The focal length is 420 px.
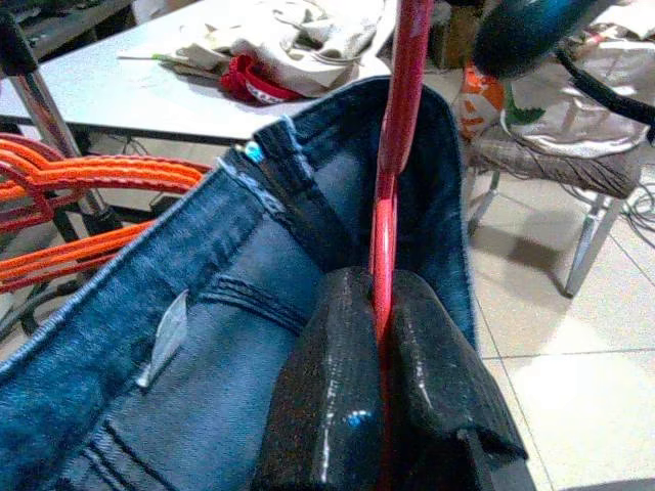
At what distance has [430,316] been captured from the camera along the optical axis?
70mm

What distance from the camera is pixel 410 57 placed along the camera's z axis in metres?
0.072

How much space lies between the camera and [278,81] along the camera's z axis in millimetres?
651

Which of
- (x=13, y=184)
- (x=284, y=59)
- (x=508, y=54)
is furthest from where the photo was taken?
(x=284, y=59)

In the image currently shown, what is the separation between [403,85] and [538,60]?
41 millimetres

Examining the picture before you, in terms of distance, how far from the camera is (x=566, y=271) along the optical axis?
1197 mm

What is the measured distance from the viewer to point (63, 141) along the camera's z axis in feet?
1.088

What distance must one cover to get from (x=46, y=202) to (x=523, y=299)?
3.749 feet

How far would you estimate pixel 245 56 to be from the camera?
2.089 ft

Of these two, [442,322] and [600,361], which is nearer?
[442,322]

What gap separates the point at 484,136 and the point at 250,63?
51.6 centimetres

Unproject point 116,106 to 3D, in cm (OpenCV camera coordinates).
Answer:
(-35.7, -23.5, 67.8)

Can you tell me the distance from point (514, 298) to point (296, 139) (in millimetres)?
1125

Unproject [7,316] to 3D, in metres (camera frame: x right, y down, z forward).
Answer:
(-0.857, 0.181, 1.085)

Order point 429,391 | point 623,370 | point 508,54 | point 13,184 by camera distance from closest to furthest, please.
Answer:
point 429,391 < point 508,54 < point 13,184 < point 623,370

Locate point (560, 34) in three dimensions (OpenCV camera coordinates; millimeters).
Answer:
(52, -48, 92)

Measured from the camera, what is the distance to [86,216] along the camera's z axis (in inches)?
15.82

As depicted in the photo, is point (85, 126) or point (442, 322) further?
point (85, 126)

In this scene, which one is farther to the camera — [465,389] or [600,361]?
[600,361]

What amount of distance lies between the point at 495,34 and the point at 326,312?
7.2 cm

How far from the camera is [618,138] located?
0.825 m

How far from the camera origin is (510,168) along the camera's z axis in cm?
88.5

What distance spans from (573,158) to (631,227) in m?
0.678
